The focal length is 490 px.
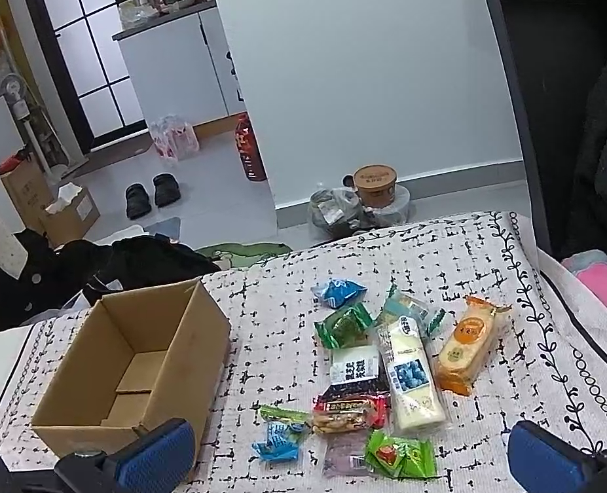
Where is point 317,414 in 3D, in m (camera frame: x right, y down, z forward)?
(0.012, 0.157, 0.439)

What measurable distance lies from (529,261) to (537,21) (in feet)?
0.993

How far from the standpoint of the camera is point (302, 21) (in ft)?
4.619

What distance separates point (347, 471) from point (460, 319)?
0.714 feet

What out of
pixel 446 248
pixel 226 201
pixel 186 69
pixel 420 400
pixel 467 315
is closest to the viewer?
pixel 420 400

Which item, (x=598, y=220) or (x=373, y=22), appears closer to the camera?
(x=598, y=220)

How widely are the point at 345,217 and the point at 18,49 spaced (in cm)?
289.1

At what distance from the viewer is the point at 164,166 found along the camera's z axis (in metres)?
2.652

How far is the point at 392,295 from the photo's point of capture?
1.802 feet

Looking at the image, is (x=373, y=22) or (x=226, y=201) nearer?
(x=373, y=22)

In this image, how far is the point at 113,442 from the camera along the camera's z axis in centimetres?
40.2

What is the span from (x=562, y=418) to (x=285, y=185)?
1.439 m

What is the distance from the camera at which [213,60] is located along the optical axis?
8.545 ft

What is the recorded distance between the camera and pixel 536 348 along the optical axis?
0.420 meters

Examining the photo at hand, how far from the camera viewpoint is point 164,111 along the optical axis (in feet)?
9.069

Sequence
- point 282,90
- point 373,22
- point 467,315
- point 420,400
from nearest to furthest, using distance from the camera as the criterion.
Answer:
point 420,400 → point 467,315 → point 373,22 → point 282,90

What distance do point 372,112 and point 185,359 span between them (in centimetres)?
127.0

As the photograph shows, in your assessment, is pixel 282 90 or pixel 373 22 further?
pixel 282 90

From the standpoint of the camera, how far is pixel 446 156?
1640 millimetres

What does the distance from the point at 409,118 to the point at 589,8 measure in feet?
3.604

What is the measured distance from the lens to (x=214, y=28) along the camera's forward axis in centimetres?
250.1

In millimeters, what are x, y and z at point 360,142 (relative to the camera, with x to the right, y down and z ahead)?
(188, -355, 1628)

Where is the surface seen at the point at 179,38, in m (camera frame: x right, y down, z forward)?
(-0.710, -1.179, 2.530)
